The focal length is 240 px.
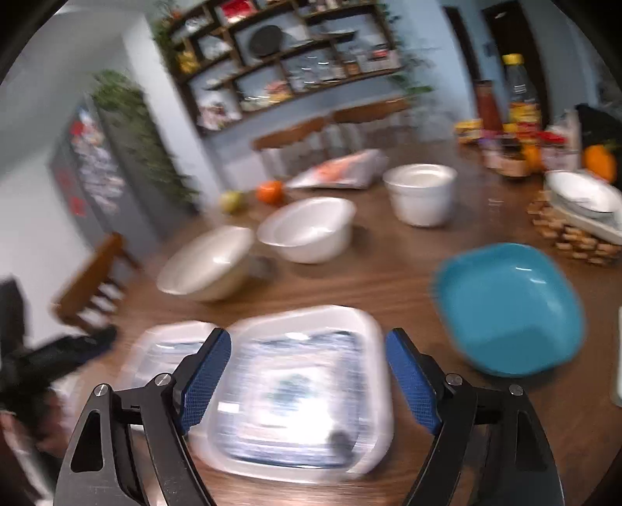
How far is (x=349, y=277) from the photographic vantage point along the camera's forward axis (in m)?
0.27

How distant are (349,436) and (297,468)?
0.04 metres

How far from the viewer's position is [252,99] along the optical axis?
1147 mm

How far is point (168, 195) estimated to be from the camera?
1.26m

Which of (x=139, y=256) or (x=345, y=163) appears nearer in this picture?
(x=345, y=163)

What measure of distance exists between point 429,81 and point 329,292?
1.48m

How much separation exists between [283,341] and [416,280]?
0.474 ft

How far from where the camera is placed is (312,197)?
19.88 inches

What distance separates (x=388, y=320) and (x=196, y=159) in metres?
1.54

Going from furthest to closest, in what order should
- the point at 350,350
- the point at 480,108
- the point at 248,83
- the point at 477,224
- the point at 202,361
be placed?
the point at 248,83 > the point at 480,108 > the point at 477,224 > the point at 350,350 > the point at 202,361

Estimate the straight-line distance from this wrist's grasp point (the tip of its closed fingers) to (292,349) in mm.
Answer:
91

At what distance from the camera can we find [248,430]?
15.2cm

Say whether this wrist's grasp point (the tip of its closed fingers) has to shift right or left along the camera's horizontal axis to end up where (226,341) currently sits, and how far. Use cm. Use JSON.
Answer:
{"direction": "left", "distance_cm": 4.2}

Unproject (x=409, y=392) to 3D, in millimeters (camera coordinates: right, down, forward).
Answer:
(41, 52, 82)

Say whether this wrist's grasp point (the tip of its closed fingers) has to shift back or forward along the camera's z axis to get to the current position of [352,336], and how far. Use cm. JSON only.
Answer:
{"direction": "forward", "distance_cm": 7.0}

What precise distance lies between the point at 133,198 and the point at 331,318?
134.4cm

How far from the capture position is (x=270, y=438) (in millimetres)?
143

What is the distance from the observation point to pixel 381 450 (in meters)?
0.12

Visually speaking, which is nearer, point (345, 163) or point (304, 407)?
point (304, 407)

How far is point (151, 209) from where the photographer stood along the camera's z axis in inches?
45.13

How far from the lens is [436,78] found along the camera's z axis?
954mm

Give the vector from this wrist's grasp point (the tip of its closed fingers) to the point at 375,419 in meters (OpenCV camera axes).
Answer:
(0.045, 0.069, 0.008)

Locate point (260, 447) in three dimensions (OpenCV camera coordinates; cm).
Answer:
(-3.6, 13.4, 13.9)

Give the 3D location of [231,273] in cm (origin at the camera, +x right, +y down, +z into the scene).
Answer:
(-9.1, 0.8, 27.2)

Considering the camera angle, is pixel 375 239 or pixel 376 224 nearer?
pixel 375 239

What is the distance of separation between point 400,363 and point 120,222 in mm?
1603

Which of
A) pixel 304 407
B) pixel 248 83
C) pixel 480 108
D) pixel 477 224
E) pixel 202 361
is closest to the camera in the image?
pixel 202 361
